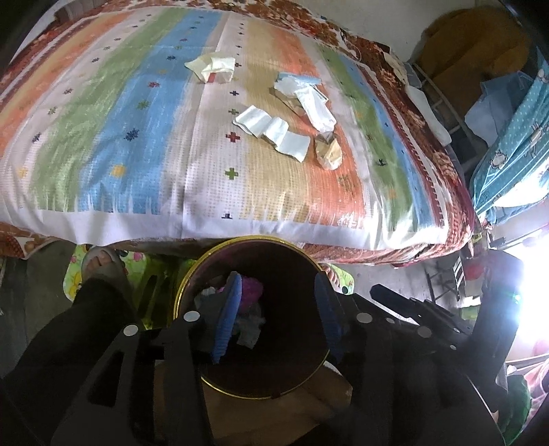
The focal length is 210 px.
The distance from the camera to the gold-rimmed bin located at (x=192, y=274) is 9.9 inches.
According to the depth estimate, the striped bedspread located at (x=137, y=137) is 8.4 inches from the camera.
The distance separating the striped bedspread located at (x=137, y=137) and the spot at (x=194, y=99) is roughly 4.4 inches.
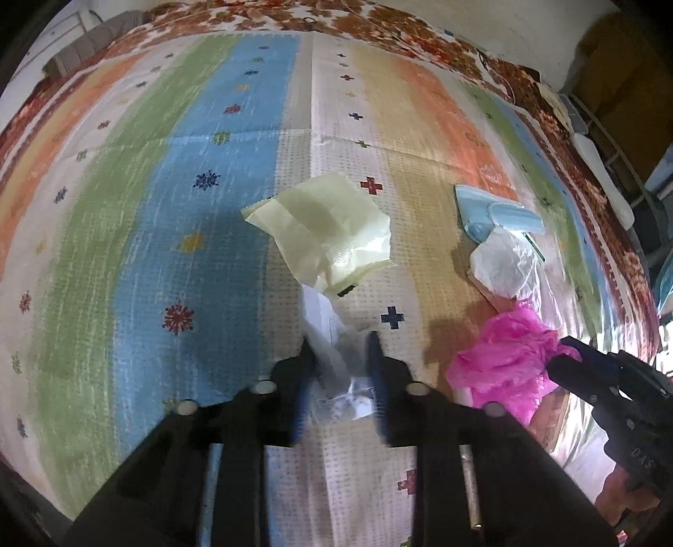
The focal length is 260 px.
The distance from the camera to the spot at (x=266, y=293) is 6.4 inches.
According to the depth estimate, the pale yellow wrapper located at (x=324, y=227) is 5.3 inches from the camera.
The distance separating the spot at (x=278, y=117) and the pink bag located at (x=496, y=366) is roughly 11.7 inches.
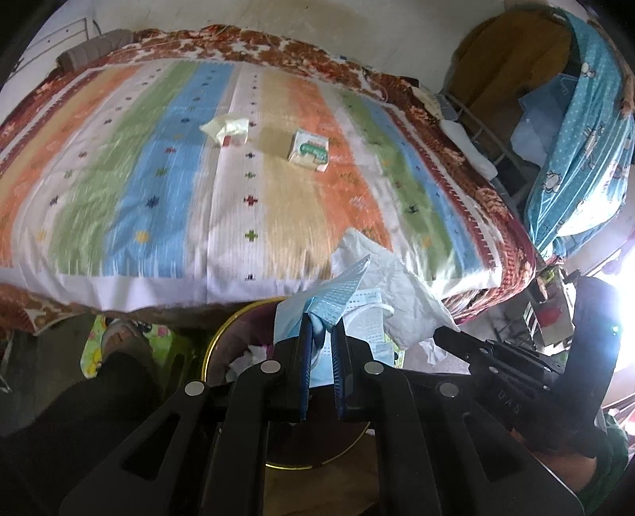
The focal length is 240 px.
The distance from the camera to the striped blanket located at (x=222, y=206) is 12.0 inches.
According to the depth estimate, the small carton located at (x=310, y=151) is 16.5 inches from the camera.
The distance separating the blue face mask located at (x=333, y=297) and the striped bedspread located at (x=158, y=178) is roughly 13.1 inches.
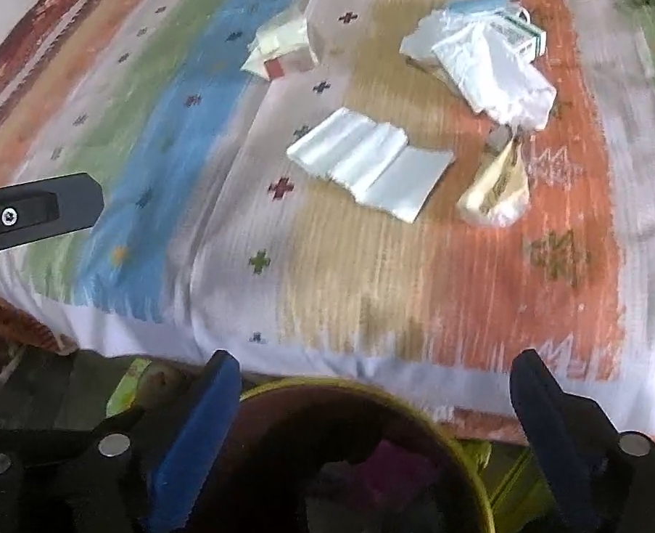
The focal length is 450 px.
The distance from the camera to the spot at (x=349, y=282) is 11.1 inches.
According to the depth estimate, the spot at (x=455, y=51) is 12.2 inches from the camera.
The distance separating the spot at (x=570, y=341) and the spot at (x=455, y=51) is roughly 9.1 inches.
